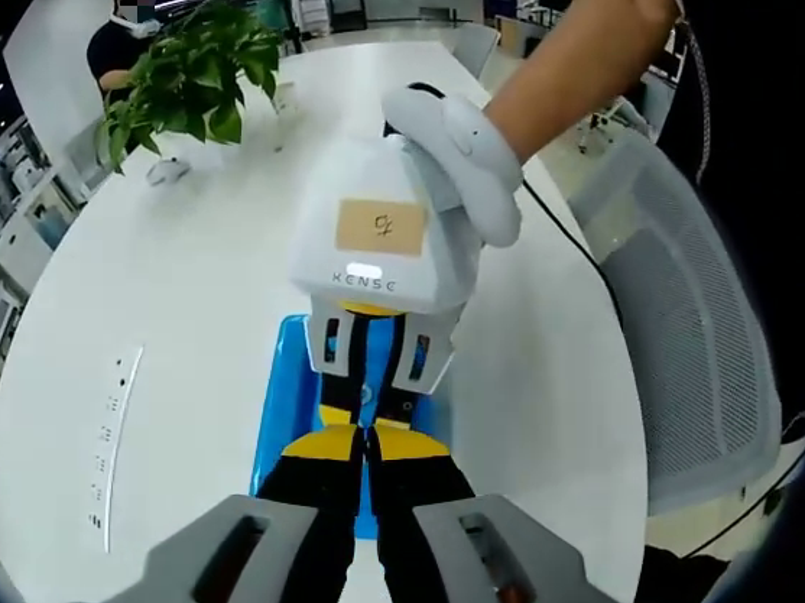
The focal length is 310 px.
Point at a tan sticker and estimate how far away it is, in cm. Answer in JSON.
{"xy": [375, 227], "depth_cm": 8.7}
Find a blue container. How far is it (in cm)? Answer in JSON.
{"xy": [294, 388], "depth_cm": 25.0}
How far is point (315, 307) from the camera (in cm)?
16.7
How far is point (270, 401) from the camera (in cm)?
21.1
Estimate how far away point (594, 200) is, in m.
0.330
